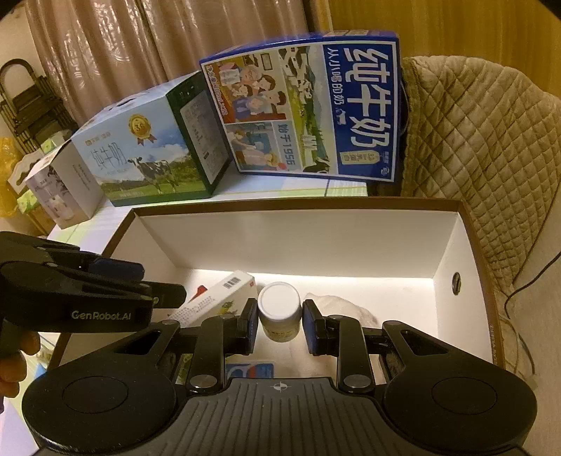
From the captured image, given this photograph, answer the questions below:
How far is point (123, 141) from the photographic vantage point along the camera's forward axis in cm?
37.0

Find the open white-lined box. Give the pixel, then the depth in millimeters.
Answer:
(316, 242), 250 millimeters

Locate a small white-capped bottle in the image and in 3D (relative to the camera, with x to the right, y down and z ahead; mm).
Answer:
[279,310], at (0, 34, 130)

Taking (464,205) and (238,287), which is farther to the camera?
(238,287)

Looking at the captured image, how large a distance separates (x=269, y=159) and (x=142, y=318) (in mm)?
353

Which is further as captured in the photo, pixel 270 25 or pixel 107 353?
pixel 270 25

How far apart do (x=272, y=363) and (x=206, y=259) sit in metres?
0.159

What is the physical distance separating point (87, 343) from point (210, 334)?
0.713 ft

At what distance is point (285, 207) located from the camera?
224 millimetres

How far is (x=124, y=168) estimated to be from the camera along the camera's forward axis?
418 millimetres

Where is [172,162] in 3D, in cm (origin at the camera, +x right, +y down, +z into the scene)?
(-17.7, -13.3, 39.3)

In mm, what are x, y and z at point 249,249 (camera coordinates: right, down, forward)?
(-32, 6, 280)

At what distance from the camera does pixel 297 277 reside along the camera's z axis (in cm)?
30.3

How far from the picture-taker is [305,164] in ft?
1.330

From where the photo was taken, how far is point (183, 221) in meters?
0.265

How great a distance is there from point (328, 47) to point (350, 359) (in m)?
0.325

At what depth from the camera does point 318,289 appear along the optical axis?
288mm

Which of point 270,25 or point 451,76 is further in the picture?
point 270,25

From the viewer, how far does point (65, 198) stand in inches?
17.94
